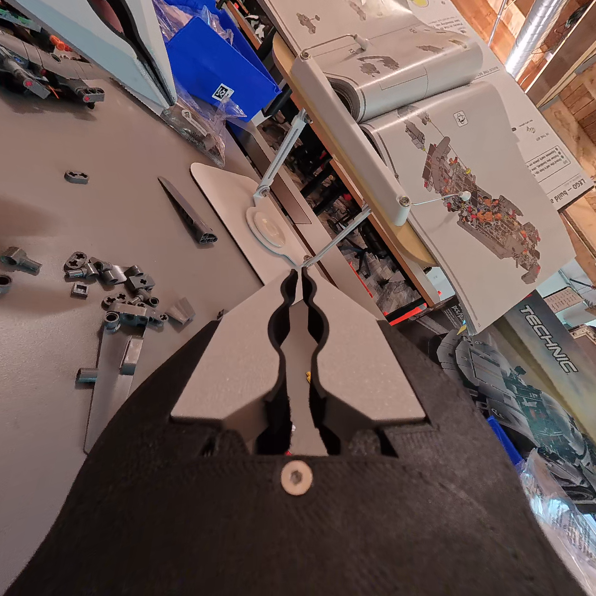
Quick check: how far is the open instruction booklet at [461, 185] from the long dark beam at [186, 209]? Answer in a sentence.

The actual distance between the open instruction booklet at [461, 185] and the long dark beam at [186, 209] is close to 303 mm.

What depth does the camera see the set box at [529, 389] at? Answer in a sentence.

The set box at [529, 389] appears at a camera distance of 442 mm.

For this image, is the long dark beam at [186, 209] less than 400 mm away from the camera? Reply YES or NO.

YES.

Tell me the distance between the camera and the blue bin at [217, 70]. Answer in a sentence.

The scene depth at the blue bin at [217, 70] is 437 mm.

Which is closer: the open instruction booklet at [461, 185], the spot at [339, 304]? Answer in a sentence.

Between the open instruction booklet at [461, 185] and the spot at [339, 304], the one that comes first in depth is the spot at [339, 304].

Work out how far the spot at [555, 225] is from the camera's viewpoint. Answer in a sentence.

From where the picture was taken, the spot at [555, 225] is about 316 mm away.

